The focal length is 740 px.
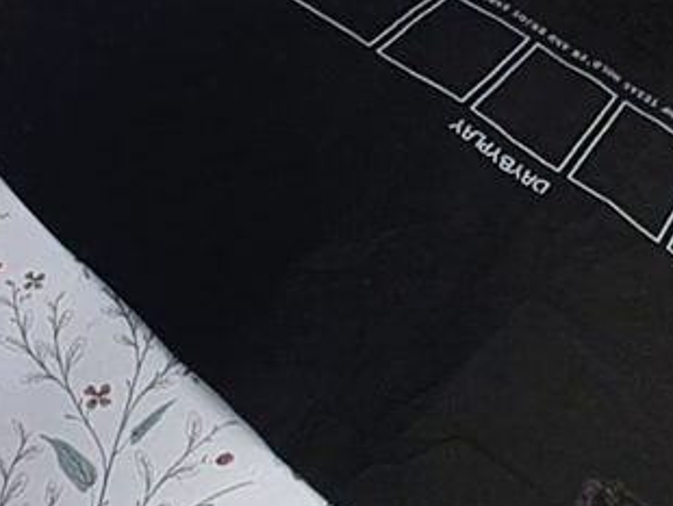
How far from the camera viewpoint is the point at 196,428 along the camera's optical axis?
34.0cm

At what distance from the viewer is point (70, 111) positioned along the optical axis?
42.8 cm

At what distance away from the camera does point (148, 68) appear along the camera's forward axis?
0.455 m

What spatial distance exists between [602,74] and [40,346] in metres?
0.410

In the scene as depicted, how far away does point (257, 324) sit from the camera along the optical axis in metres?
0.369

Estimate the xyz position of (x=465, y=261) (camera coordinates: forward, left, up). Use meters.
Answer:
(0.403, -0.071, -0.005)

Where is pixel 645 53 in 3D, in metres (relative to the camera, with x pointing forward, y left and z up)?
(0.519, -0.239, 0.145)

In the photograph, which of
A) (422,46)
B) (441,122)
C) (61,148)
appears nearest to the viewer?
(61,148)

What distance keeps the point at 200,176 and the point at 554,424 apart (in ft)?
0.771

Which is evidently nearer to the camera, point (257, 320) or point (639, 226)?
point (257, 320)

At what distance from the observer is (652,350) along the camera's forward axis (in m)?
0.385

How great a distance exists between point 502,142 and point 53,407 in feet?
0.996

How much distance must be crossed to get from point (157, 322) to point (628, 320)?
0.254 metres

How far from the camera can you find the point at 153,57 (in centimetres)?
46.1

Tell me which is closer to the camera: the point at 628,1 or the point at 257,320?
the point at 257,320

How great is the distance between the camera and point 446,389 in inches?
14.29

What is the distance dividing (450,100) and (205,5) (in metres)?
0.184

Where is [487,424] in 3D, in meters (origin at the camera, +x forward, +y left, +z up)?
(0.355, -0.075, -0.085)

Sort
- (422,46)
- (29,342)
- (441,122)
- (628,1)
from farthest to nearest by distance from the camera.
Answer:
(628,1) > (422,46) > (441,122) > (29,342)

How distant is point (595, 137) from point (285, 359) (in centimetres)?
25.5

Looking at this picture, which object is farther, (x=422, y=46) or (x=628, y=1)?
(x=628, y=1)

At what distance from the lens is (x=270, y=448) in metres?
0.338

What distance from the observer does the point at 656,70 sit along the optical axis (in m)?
0.510
